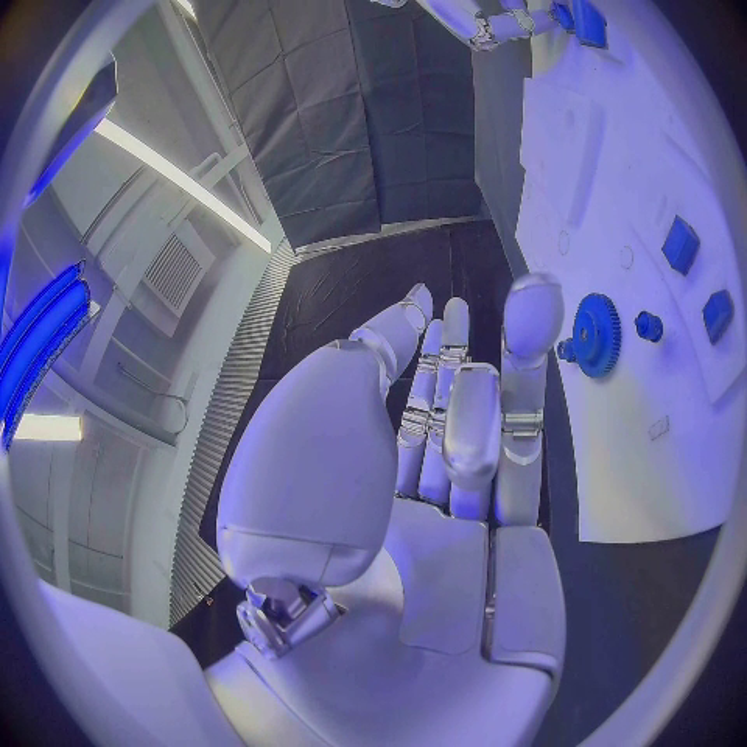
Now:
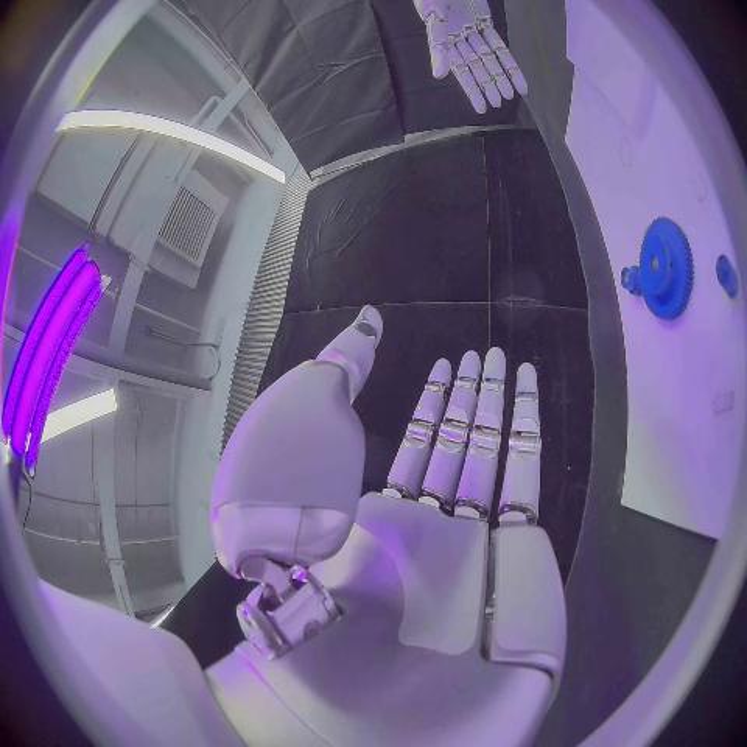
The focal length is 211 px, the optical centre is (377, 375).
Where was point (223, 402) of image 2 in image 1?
[186, 461]
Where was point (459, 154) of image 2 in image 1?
[429, 244]
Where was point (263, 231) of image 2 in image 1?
[245, 296]
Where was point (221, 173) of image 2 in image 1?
[212, 230]
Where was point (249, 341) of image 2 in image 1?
[220, 402]
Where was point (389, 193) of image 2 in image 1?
[365, 277]
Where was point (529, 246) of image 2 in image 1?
[490, 326]
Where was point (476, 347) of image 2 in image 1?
hidden
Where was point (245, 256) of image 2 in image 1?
[224, 316]
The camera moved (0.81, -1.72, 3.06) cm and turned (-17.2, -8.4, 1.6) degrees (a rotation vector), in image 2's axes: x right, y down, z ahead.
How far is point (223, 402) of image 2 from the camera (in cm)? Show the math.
In image 1: (186, 461)
Lens distortion: too large to triangulate
Depth by eye ≈ 114.5 cm
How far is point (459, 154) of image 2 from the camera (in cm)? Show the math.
In image 1: (429, 244)
Lens distortion: too large to triangulate
Depth by eye ≈ 73.6 cm
